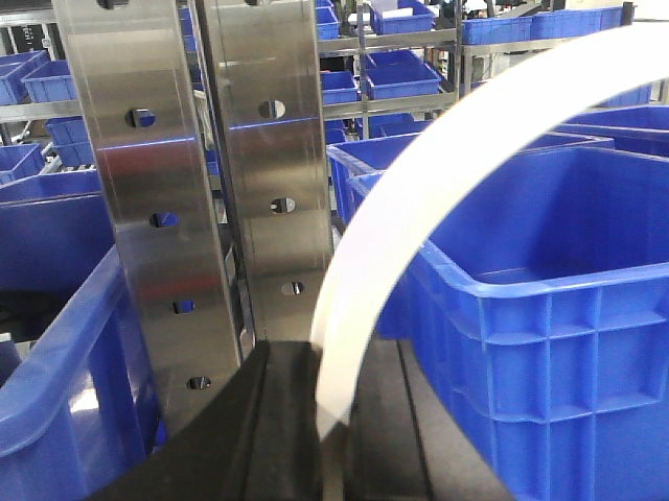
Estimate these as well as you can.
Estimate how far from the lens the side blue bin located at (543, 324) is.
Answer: Approximately 26.5 centimetres.
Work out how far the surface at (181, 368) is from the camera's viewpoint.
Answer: Approximately 27.0 centimetres.
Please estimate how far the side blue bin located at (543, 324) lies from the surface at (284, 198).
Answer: Approximately 14.6 centimetres.
